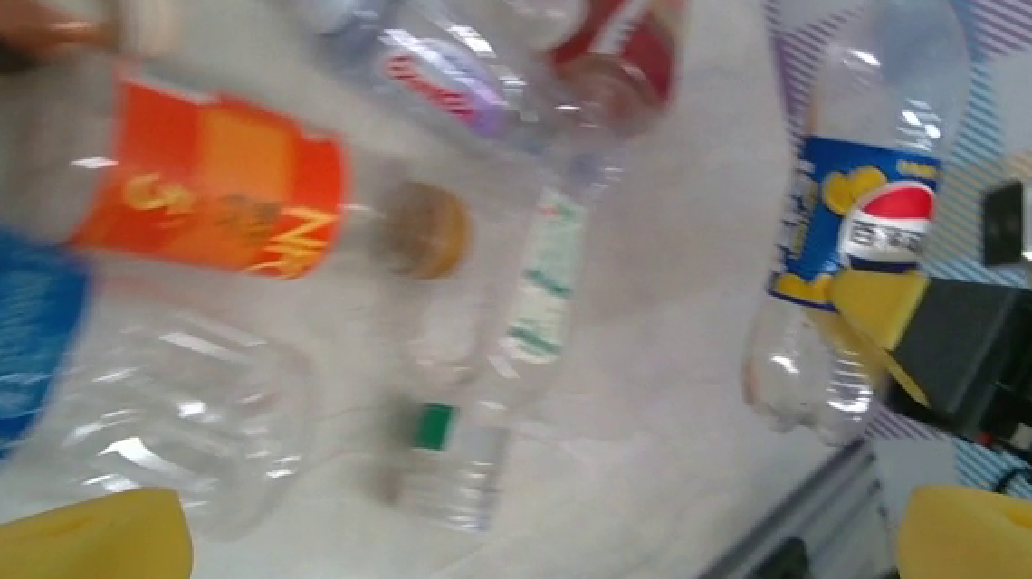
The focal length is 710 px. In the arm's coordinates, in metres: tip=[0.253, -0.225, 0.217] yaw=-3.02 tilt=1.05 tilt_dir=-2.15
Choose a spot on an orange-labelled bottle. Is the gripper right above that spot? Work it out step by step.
Orange-labelled bottle: at (214, 205)
Going straight down, the gripper lands at: (65, 484)
Error right in the image ~ 0.010 m
Error up in the image ~ 0.080 m
Image right, in the arm's axes = (cos(yaw), sin(yaw)) = (cos(-3.02), sin(-3.02)) = (-0.993, -0.121)
Image up, in the arm's axes = (-sin(yaw), cos(yaw)) = (0.121, -0.993)
Move = error right * image right + error up * image up = 0.010 * (-0.993, -0.121) + 0.080 * (0.121, -0.993) = (0.000, -0.081) m
New position = tip + move = (0.253, -0.225) + (0.000, -0.081) = (0.253, -0.306) m
Length of the move = sqrt(0.000**2 + (-0.081)**2) = 0.081 m
Lined up (within 0.02 m)? 0.081 >= 0.02, so no
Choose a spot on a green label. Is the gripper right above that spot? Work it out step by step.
Green label: at (545, 275)
Going straight down, the gripper lands at: (65, 484)
Error right in the image ~ 0.153 m
Error up in the image ~ 0.084 m
Image right, in the arm's axes = (cos(yaw), sin(yaw)) = (cos(-3.02), sin(-3.02)) = (-0.993, -0.121)
Image up, in the arm's axes = (-sin(yaw), cos(yaw)) = (0.121, -0.993)
Move = error right * image right + error up * image up = 0.153 * (-0.993, -0.121) + 0.084 * (0.121, -0.993) = (-0.142, -0.102) m
New position = tip + move = (0.253, -0.225) + (-0.142, -0.102) = (0.111, -0.327) m
Length of the move = sqrt((-0.142)**2 + (-0.102)**2) = 0.175 m
Lined up (within 0.02 m)? 0.175 >= 0.02, so no
